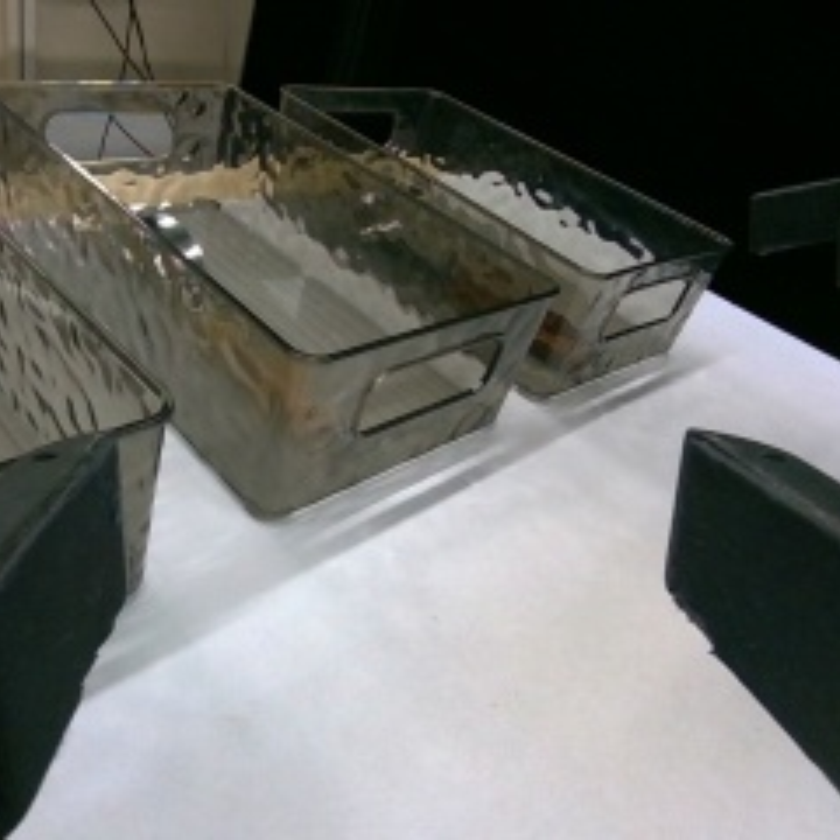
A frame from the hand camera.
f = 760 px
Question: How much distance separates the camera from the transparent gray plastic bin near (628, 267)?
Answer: 37.2 centimeters or so.

